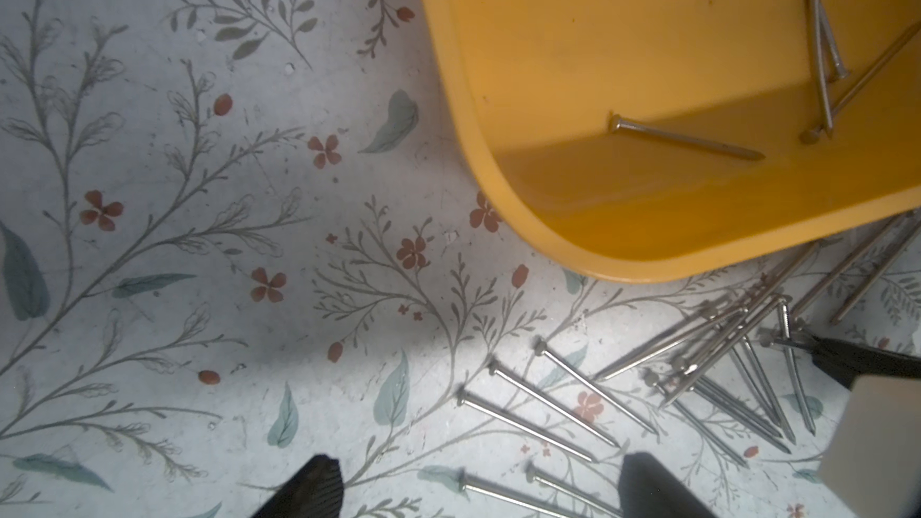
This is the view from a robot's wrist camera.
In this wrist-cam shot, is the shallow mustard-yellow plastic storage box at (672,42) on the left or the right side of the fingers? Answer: Easy: right.
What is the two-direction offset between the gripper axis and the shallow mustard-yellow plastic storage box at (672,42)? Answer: Move the gripper 3.2 inches right and 4.0 inches up.
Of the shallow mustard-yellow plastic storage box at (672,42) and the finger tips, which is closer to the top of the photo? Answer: The shallow mustard-yellow plastic storage box at (672,42) is nearer the top of the photo than the finger tips.
